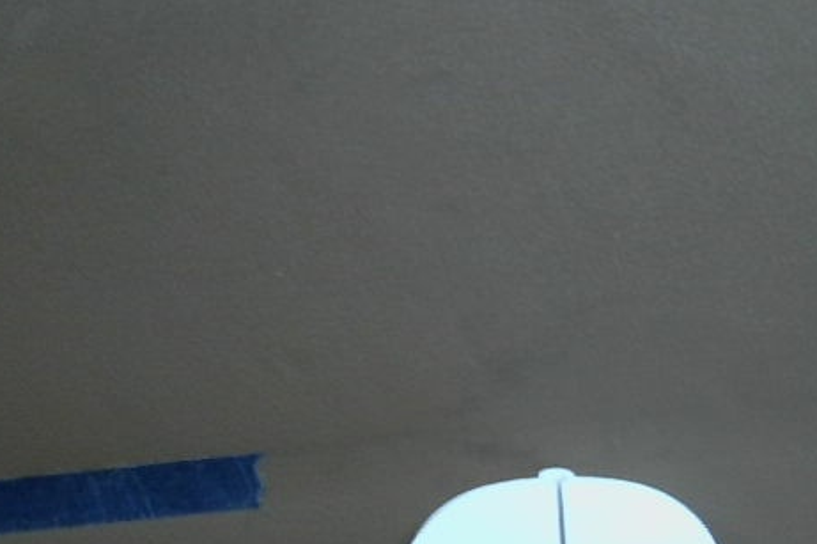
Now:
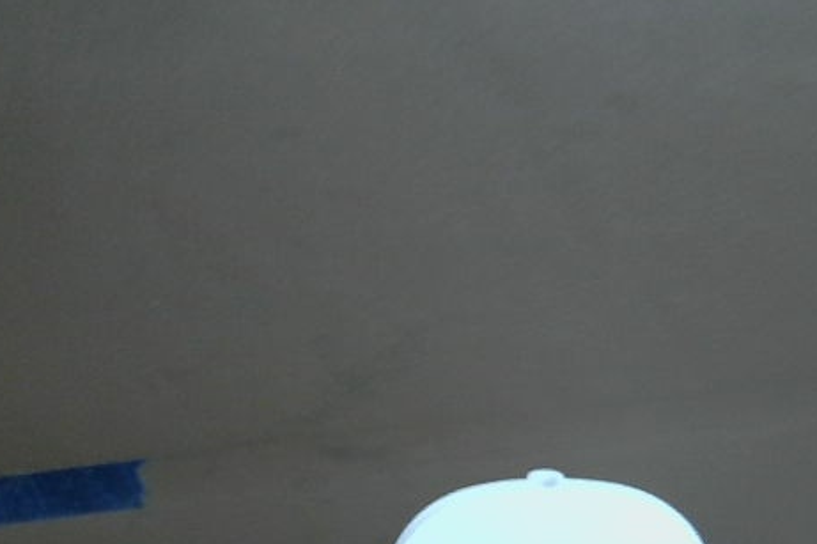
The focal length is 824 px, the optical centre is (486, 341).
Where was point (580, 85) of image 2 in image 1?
[788, 19]
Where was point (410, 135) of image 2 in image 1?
[583, 78]
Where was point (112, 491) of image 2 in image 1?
[226, 489]
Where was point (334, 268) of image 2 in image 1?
[487, 235]
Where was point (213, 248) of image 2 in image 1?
[349, 211]
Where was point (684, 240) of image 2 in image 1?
out of view
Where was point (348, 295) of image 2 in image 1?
[502, 267]
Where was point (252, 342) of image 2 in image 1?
[390, 321]
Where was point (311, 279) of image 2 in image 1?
[460, 247]
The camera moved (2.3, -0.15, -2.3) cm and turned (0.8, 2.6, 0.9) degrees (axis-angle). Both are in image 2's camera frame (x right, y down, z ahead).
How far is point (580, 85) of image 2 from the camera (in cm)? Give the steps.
In image 1: (788, 19)
Lens distortion: small
Corrected for the turn = (788, 19) rotated by (-0.8, -2.6, -0.9) degrees = (740, 33)
Shift in x = 740 - 580 = 160 px
Pixels from centre = 740 - 486 = 254 px
Depth = (focal length · move right - pixels from centre · move ahead) / shift = (824 · 2.3 - 254 · (-2.3)) / 160 = (1895.2 - (-584.2)) / 160 = 2479.4 / 160 = 15.5 cm
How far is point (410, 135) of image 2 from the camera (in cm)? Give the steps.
In image 1: (583, 78)
Lens distortion: small
Corrected for the turn = (583, 78) rotated by (-0.8, -2.6, -0.9) degrees = (541, 91)
Shift in x = 541 - 410 = 131 px
Pixels from centre = 541 - 486 = 55 px
Depth = (focal length · move right - pixels from centre · move ahead) / shift = (824 · 2.3 - 55 · (-2.3)) / 131 = (1895.2 - (-126.5)) / 131 = 2021.7 / 131 = 15.4 cm
